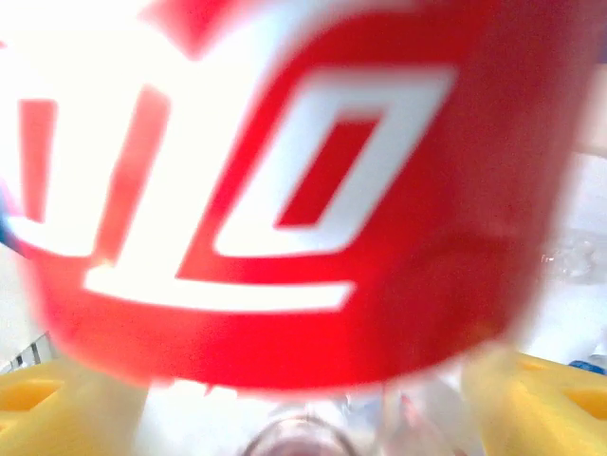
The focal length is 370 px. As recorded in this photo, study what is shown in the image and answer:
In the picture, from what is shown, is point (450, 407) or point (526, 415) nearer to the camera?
point (526, 415)

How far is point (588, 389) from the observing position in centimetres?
7.0

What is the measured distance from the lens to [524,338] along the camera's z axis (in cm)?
39.3

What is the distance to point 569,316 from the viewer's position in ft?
1.277

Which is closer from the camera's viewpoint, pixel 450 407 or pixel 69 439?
pixel 69 439

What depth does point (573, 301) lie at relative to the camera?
0.397 metres

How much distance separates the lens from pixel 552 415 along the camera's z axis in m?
0.063

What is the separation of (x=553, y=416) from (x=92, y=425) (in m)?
0.087

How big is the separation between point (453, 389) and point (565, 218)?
0.254 meters

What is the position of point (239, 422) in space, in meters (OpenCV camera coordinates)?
(-0.074, 0.233, 0.444)

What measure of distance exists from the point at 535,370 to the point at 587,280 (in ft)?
1.382

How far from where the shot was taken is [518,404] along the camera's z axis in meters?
0.074

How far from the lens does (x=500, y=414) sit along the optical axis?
0.261 ft

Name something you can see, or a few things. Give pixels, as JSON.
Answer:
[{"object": "blurred red label", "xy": [284, 190]}]

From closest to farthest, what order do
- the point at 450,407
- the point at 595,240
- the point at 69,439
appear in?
the point at 69,439 → the point at 450,407 → the point at 595,240

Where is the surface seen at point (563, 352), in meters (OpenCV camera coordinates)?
(0.265, 0.126, 0.372)

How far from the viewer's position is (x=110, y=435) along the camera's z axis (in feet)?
0.268

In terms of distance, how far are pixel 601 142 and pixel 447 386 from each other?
1.232ft
